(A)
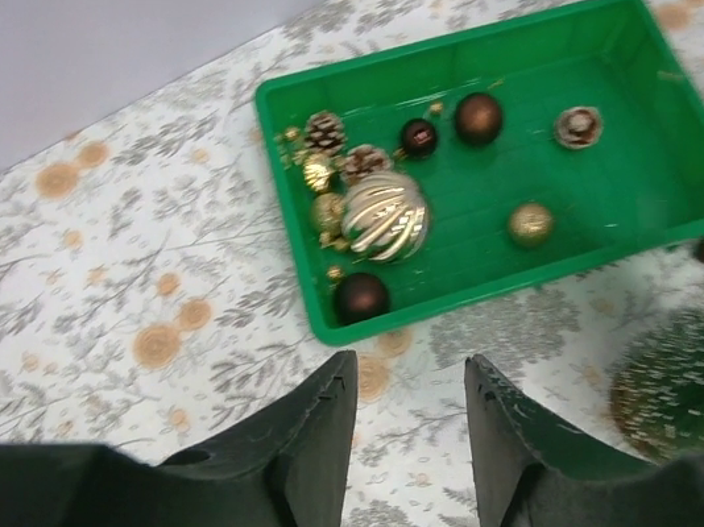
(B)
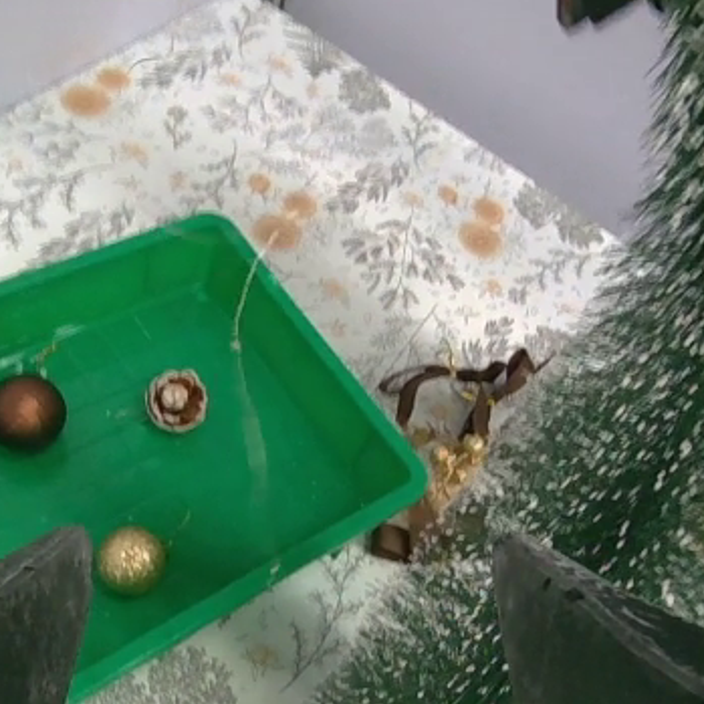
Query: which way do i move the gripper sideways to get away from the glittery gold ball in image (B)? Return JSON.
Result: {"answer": "right"}
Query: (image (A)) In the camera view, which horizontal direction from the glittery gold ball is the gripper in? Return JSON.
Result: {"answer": "left"}
